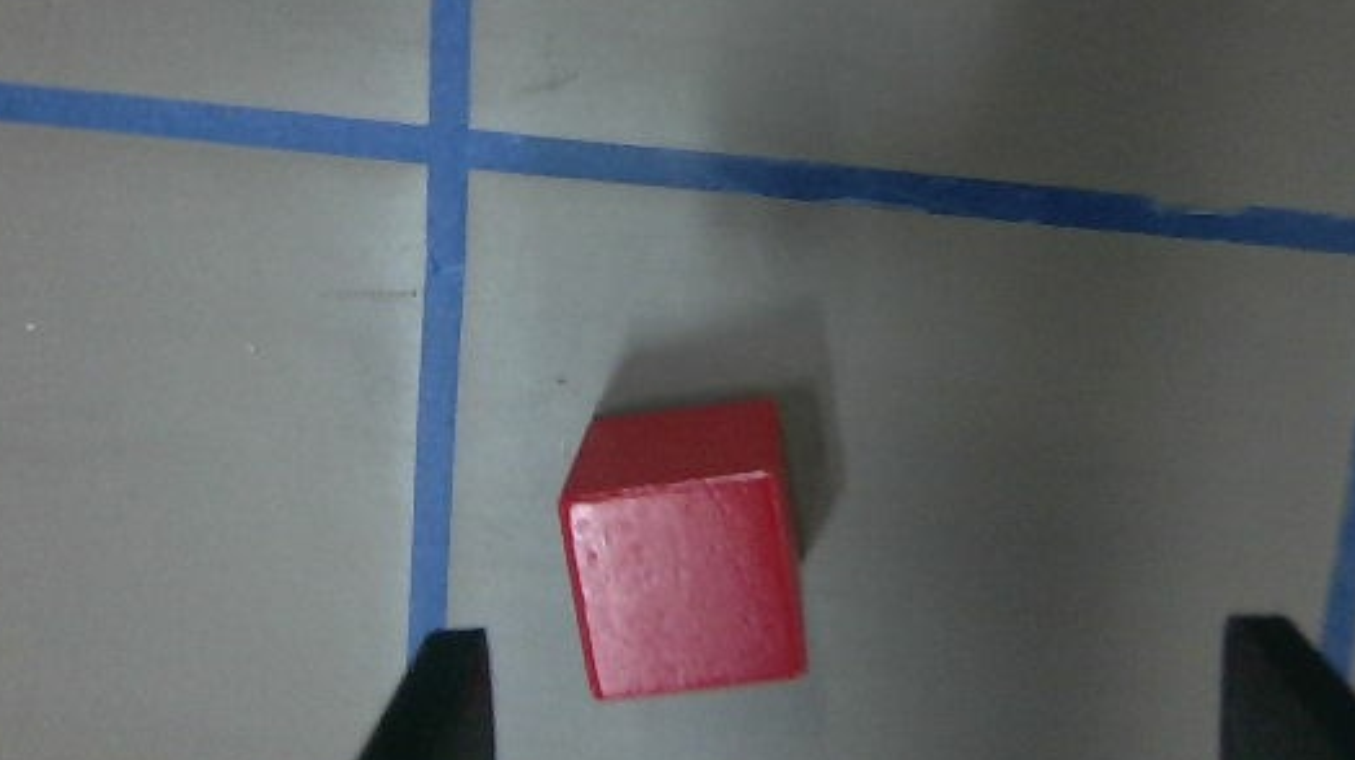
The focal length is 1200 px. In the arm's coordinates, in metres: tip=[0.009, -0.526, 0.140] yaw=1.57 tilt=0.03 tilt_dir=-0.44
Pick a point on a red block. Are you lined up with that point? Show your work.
Red block: pixel (676, 510)
Spot straight below the gripper: (815, 366)
Error right in the image ≈ -0.031 m
Error up in the image ≈ -0.018 m
Image right, in the arm's axes = (cos(yaw), sin(yaw)) = (cos(1.57), sin(1.57)) = (0.001, 1.000)
Image up, in the arm's axes = (-sin(yaw), cos(yaw)) = (-1.000, 0.001)
Move = error right × image right + error up × image up = -0.031 × (0.001, 1.000) + (-0.018) × (-1.000, 0.001) = (0.018, -0.031) m
Goal = tip + move = (0.009, -0.526) + (0.018, -0.031) = (0.027, -0.557) m
Distance to move = √(0.018² + (-0.031)²) = 0.036 m
Lined up (within 0.02 m)? 0.036 ≥ 0.02, so no
